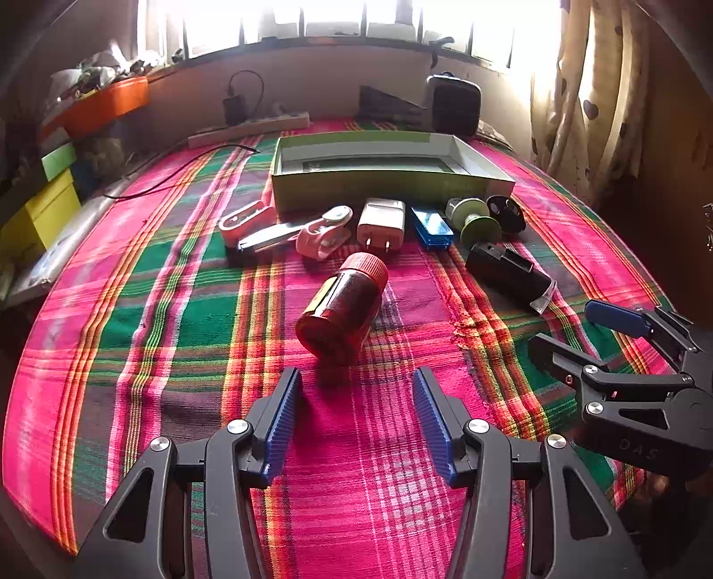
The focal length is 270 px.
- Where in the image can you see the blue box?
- (x=431, y=227)
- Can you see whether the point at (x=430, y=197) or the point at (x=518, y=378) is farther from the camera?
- The point at (x=430, y=197).
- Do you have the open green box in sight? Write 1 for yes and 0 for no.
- 1
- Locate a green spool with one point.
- (x=475, y=218)
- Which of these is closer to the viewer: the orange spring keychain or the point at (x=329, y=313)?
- No orange spring keychain visible.
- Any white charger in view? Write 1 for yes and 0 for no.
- 1
